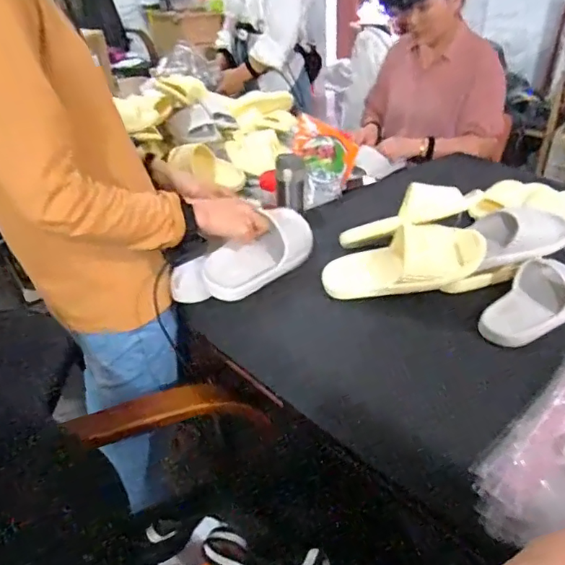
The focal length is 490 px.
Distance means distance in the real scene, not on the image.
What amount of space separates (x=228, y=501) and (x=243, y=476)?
0.148ft

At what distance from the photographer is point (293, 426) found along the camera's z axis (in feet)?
2.629

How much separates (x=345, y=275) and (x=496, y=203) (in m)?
0.409

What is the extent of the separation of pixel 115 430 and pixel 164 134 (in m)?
1.005

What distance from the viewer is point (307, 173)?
1187 mm

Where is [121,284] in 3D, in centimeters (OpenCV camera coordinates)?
(-26.3, 0.9, 85.1)

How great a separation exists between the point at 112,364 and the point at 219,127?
0.927 meters

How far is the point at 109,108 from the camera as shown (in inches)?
30.44

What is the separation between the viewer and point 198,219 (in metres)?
0.780

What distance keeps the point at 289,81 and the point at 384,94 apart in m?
0.395

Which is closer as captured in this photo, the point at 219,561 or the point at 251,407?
the point at 219,561

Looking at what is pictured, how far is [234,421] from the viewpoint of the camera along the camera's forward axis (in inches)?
32.45

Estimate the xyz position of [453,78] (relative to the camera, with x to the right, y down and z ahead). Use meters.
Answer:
(0.526, -0.614, 1.538)

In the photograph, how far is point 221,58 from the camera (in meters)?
2.114

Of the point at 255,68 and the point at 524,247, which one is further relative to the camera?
the point at 255,68

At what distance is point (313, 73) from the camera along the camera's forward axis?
83.98 inches

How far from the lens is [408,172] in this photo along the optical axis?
1.520 metres

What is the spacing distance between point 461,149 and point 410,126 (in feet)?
0.801

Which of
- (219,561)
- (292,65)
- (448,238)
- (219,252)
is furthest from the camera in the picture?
(292,65)

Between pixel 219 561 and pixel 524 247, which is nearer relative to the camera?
pixel 219 561

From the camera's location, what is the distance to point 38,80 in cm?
62.2

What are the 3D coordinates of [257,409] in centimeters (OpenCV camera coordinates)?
(-4.2, 21.9, 82.4)

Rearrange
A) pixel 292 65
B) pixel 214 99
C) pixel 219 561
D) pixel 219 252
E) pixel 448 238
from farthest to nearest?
pixel 292 65 > pixel 214 99 > pixel 219 252 > pixel 448 238 > pixel 219 561
